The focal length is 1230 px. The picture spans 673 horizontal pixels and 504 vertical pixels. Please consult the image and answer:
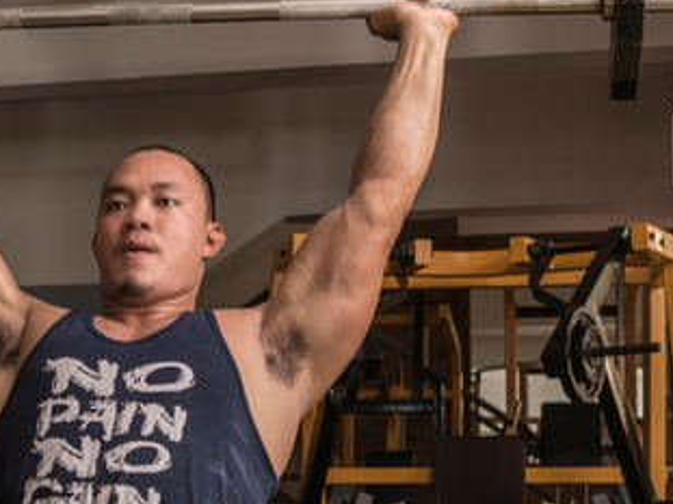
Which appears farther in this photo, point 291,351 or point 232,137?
point 232,137

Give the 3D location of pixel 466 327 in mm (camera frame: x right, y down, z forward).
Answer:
(662, 396, 6531)

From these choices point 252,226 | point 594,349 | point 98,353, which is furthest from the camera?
point 252,226

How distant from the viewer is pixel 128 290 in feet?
5.55

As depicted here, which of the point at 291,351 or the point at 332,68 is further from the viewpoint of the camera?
the point at 332,68

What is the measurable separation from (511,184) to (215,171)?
138 centimetres

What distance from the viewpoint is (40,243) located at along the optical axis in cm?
593

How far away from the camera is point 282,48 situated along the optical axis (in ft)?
14.9

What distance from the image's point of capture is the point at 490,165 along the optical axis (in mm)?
5779

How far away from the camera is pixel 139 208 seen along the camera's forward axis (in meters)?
1.72

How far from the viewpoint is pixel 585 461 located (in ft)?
14.1

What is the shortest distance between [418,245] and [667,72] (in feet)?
7.63

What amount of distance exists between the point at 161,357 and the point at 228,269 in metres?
4.51

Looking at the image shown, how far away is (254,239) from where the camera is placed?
5796 mm

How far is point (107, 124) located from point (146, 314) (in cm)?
454

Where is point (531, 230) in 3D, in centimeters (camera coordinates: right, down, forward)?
(95, -10, 634)

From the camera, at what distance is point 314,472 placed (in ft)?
11.0

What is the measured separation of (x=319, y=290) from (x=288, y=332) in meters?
0.07

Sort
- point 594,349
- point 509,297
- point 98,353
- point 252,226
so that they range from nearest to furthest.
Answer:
point 98,353 < point 594,349 < point 509,297 < point 252,226

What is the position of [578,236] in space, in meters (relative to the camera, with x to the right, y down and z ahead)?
(1.21, -0.07, 6.49)

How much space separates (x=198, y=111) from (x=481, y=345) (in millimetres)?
2891

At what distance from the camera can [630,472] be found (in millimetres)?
3299
